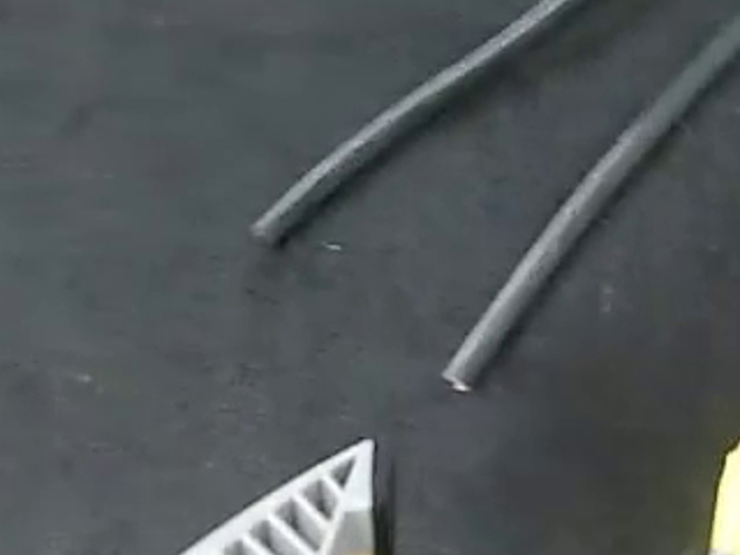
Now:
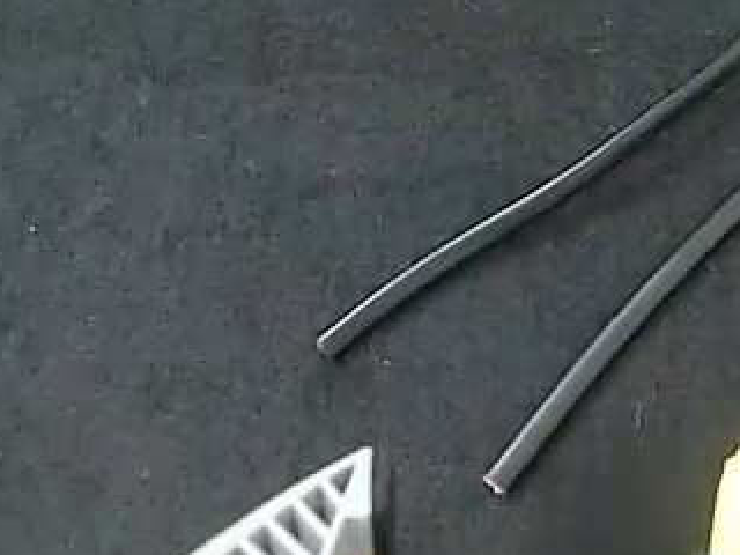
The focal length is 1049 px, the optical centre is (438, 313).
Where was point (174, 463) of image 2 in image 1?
[113, 365]
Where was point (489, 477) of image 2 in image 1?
[450, 373]
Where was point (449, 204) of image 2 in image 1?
[392, 61]
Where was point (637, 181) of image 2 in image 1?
[603, 27]
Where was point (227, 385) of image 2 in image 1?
[161, 278]
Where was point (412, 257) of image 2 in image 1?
[352, 126]
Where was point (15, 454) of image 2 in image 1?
out of view
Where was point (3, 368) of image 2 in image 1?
out of view
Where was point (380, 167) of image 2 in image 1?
[311, 18]
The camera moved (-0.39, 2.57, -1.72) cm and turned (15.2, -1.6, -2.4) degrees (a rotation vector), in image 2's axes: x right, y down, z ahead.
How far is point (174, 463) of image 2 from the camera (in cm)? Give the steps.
Match in image 1: (113, 365)
Lens distortion: small
Without the rotation = (113, 365) rotated by (-15.2, 1.6, 2.4) degrees = (122, 639)
Shift in y = 639 - 463 = 176 px
Pixels from centre = 639 - 313 = 326 px
Depth = (focal length * move down - pixels from centre * move ahead) / shift = (1049 * 2.57 - 326 * (-1.72)) / 176 = (2695.93 - (-560.72)) / 176 = 3256.65 / 176 = 18.5 cm
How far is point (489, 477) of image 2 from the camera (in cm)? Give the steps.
Match in image 1: (450, 373)
Lens distortion: small
Without the rotation = (450, 373) rotated by (-15.2, 1.6, 2.4) degrees = (472, 665)
Shift in y = 665 - 477 = 188 px
Pixels from centre = 665 - 313 = 352 px
Depth = (focal length * move down - pixels from centre * move ahead) / shift = (1049 * 2.57 - 352 * (-1.72)) / 188 = (2695.93 - (-605.44)) / 188 = 3301.37 / 188 = 17.6 cm
